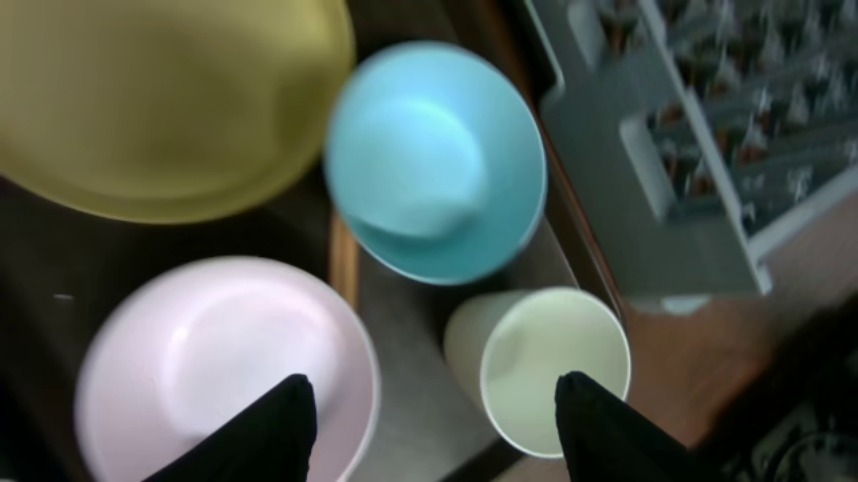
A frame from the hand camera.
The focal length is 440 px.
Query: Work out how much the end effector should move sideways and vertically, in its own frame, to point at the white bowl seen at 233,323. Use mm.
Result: Aligning the claw with the white bowl seen at 233,323 in the gripper frame takes 104 mm left and 66 mm down.
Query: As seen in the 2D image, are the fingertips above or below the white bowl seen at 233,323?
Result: In the 2D image, the fingertips are below the white bowl seen at 233,323.
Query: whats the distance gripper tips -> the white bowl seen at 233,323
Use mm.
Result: I'd put it at 168 mm.
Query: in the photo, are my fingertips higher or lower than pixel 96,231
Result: The fingertips are lower in the photo.
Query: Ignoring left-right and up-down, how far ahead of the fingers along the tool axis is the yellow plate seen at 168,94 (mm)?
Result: Estimated 168 mm.
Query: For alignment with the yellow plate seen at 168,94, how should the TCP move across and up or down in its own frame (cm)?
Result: To center the yellow plate seen at 168,94 on the tool axis, the gripper moves 13.9 cm left and 4.2 cm up.
